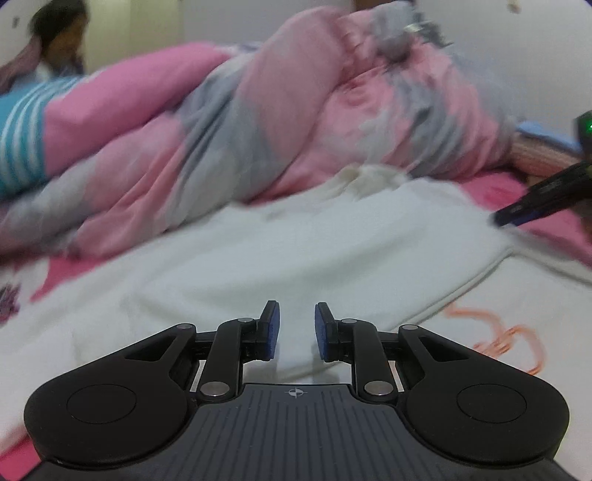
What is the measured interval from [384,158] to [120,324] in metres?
0.381

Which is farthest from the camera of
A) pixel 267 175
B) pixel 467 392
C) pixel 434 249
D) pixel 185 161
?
pixel 267 175

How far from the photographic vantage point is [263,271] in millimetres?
222

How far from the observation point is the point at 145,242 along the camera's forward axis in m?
0.278

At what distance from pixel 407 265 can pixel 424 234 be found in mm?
58

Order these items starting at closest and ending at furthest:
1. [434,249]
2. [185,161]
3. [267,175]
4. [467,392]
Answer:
[467,392] < [434,249] < [185,161] < [267,175]

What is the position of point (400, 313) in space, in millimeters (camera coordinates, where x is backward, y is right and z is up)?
(-184, 75, -51)

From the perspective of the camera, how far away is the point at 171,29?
4.240ft

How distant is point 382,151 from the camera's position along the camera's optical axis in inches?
14.79

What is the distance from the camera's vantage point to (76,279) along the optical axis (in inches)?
8.68

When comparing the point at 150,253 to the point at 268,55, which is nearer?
the point at 150,253

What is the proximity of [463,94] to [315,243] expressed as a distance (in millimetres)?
451

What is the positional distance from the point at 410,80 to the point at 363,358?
52.9 centimetres

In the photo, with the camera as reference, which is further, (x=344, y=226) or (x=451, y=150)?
(x=451, y=150)

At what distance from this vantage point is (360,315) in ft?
0.593

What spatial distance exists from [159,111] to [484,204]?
518mm

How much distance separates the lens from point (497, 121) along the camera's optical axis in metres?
0.443

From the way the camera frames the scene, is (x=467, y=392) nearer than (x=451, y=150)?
Yes

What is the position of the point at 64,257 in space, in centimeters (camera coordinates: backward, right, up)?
(-27.1, -30.9, -1.9)

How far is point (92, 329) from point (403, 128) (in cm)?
44.8

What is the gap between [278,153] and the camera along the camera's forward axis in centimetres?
35.7

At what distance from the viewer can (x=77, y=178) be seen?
25.4 cm

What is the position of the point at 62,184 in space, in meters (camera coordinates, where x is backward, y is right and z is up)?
(-0.246, -0.291, 0.073)
